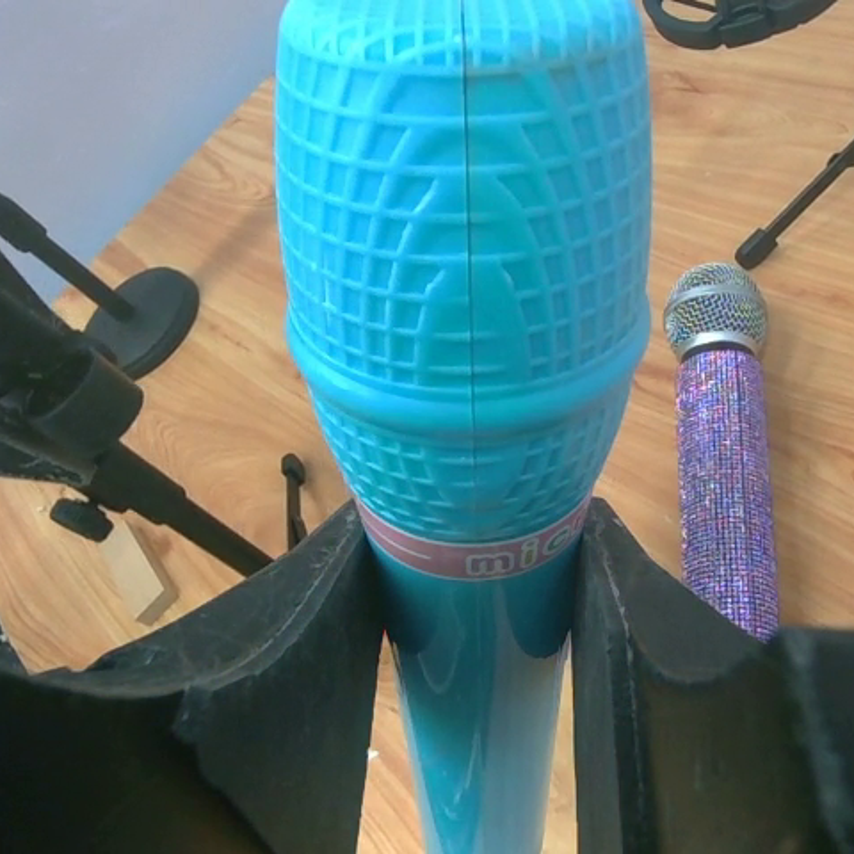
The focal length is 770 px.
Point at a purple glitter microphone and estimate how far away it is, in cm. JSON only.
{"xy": [714, 310], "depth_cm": 36.1}
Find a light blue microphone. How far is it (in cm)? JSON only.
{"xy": [461, 107], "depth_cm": 6.5}
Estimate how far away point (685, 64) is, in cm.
52.8
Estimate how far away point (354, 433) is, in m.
0.088
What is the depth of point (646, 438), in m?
0.396
